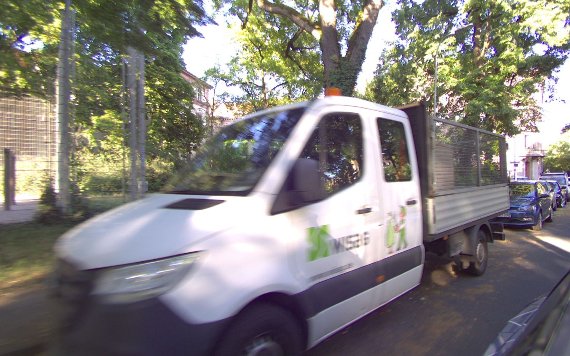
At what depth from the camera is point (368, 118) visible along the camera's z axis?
2.85 m

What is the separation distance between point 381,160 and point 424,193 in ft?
2.19

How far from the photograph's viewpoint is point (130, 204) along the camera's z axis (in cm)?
234

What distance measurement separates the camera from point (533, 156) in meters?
44.7

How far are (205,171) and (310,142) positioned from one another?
1.11 meters

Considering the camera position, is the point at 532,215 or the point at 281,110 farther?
the point at 532,215

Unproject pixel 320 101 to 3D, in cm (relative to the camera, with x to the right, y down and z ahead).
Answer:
(33, -59, 245)

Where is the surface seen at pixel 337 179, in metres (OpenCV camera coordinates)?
(0.52, 0.04, 2.71)

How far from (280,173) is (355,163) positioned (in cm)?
97

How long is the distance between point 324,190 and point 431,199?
1659 mm

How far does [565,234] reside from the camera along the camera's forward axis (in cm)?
764

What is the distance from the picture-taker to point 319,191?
2.77m

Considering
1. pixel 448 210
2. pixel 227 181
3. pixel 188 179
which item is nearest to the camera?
pixel 227 181

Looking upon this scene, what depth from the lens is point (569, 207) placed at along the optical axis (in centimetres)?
1453

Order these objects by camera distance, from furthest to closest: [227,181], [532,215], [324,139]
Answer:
[532,215] → [324,139] → [227,181]

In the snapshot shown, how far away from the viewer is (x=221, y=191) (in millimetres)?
2075

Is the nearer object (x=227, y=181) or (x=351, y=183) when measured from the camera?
(x=227, y=181)

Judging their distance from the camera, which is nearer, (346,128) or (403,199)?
(346,128)

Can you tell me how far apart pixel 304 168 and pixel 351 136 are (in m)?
1.19

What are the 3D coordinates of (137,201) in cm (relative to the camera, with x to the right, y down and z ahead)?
(-117, 21, 241)

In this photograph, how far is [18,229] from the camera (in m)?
5.82

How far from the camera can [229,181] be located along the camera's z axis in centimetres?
220

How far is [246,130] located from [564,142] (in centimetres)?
9535
